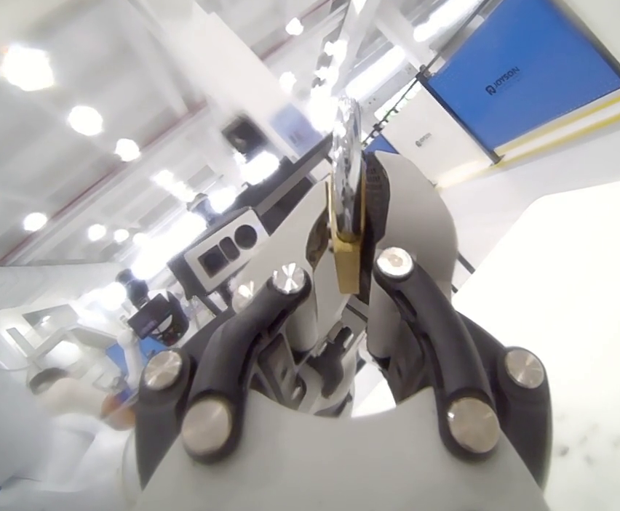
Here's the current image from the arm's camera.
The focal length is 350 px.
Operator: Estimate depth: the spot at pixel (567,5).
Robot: ~166.9 cm
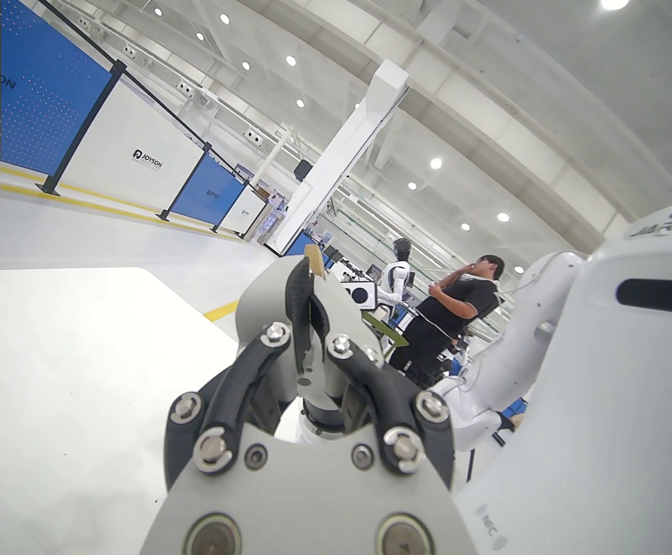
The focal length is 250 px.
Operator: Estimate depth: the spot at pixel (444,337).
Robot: ~183.9 cm
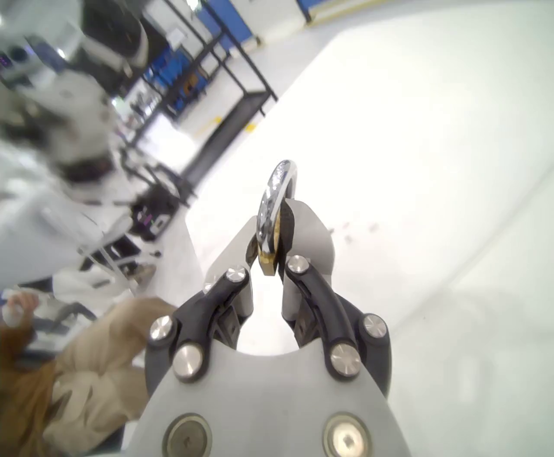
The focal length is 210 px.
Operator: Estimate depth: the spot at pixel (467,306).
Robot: ~13.9 cm
